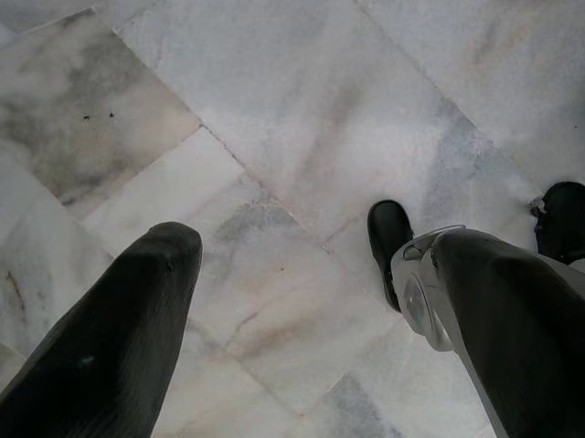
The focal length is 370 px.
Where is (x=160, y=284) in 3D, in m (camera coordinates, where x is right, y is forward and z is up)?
(-0.026, 0.071, -0.013)

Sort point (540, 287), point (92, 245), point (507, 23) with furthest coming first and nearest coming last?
point (92, 245) > point (507, 23) > point (540, 287)

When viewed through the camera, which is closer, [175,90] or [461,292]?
[461,292]

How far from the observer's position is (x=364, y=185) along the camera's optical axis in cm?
63.2

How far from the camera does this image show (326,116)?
626 mm

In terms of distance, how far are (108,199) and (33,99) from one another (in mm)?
231

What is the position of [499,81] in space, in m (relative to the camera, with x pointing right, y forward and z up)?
(0.323, 0.594, 0.219)

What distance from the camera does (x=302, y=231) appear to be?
650mm

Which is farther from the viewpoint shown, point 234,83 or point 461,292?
point 234,83

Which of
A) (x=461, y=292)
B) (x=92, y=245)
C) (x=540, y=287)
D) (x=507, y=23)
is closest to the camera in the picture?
(x=540, y=287)

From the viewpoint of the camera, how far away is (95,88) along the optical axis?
66.4 cm

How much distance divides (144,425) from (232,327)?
64.1cm

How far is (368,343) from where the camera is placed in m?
0.657

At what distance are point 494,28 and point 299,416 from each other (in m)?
0.746

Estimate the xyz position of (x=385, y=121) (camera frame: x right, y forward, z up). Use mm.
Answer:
(146, 618, 160)

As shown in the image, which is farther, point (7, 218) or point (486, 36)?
point (7, 218)

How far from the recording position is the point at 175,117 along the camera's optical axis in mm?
652

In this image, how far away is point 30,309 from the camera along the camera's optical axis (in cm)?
73.3

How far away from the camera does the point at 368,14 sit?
1.974 ft

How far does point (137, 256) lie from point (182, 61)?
65.2cm

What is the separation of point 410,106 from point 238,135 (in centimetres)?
29.4

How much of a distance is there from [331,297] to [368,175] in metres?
0.223

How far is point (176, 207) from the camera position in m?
0.670
